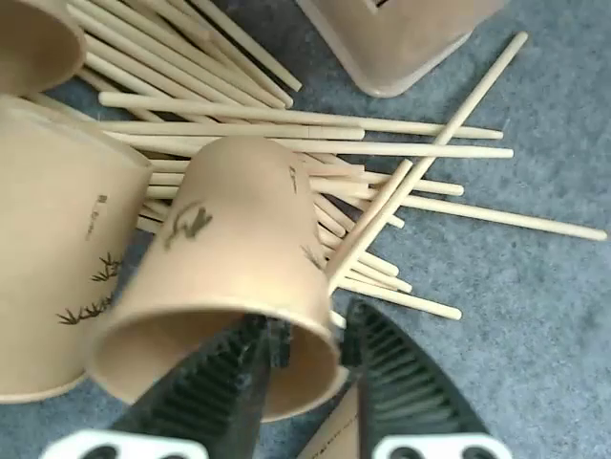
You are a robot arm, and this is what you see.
What's the range from the camera to the surface at (480, 274)? Give it in cm. Spell it out.
Answer:
Twenty-three centimetres.
The surface at (51, 304) from the surface at (376, 224), distance? Give it in cm. Spell it out.
Answer:
Thirteen centimetres.
Which sits closer to the camera, the surface at (517, 173) or the surface at (54, 195), in this frame?
Answer:
The surface at (54, 195).
the depth at the surface at (114, 263)? Give it in cm. Spell it out.
Answer:
Sixteen centimetres.
What is the distance between the camera and the surface at (276, 435)? Give it in cm. Spell it out.
Answer:
Twenty-two centimetres.
Of the surface at (51, 304) and the surface at (376, 224), which lies nearer to the camera?
Answer:
The surface at (51, 304).
What distance is there between the surface at (114, 263) and the surface at (517, 173)? Give it in cm. Spell it out.
Answer:
Twenty centimetres.
